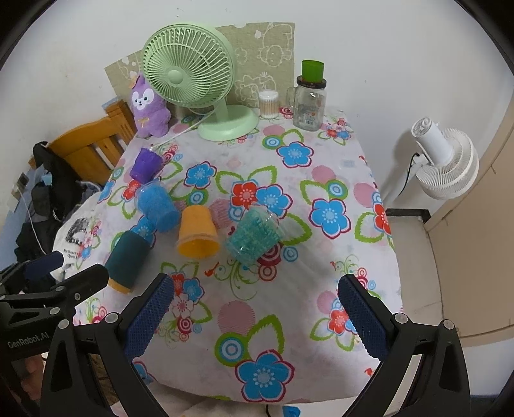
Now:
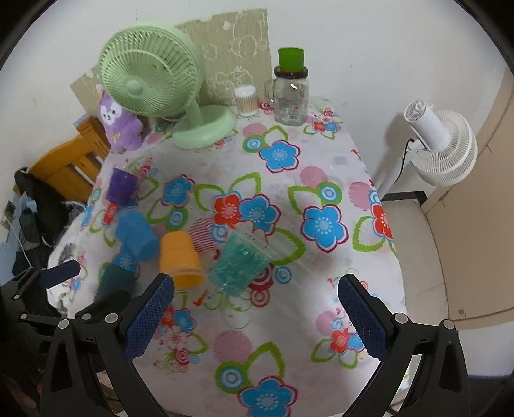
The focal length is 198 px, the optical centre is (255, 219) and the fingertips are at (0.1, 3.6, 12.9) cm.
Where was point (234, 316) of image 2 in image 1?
[242, 287]
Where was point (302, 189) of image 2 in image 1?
[313, 183]
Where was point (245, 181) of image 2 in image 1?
[262, 172]
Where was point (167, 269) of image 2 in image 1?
[186, 235]
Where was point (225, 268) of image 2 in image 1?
[240, 237]
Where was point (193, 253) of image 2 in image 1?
[211, 224]
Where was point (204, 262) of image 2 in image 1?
[219, 236]
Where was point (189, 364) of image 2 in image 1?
[191, 333]
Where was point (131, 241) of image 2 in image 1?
[152, 212]
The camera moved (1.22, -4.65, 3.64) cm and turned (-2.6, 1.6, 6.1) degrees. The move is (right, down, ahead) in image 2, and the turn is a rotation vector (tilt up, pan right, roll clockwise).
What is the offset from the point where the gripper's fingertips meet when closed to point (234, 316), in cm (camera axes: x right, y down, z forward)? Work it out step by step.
Match in image 1: (242, 287)
Lens distortion: too large to triangulate
Depth ≈ 26.7 cm
Right of the camera ≈ -3.0 cm
Down from the camera ≈ 14.3 cm
From the fingertips = (right, down, depth) − fingertips = (-3.0, 14.3, 26.7) − (0.1, 3.6, 12.9) = (-3.1, 10.7, 13.8) cm
If I closed now, would that point be between the fingertips? no
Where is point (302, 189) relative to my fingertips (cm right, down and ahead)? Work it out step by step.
Match in image 1: (313, 183)
Lens distortion: small
Without the rotation = (313, 183) rotated by (2.6, -1.6, -6.1) degrees = (303, 168)
Parallax in y = 168 − 189 = -21 px
Pixels from centre = 168 − 219 = -51 px
Depth = (focal length × move down − pixels from centre × move ahead) ÷ parallax = (198 × (-4.65) − (-51) × 3.64) ÷ (-21) = (-920.7 − (-185.64)) ÷ (-21) = -735.06 ÷ (-21) = 35.0 cm
Right of the camera ≈ 8.5 cm
Down from the camera ≈ -5.6 cm
From the fingertips = (right, down, depth) − fingertips = (8.5, -5.6, 35.0) − (0.1, 3.6, 12.9) = (8.4, -9.2, 22.1) cm
If I closed now, would that point be between the fingertips? no
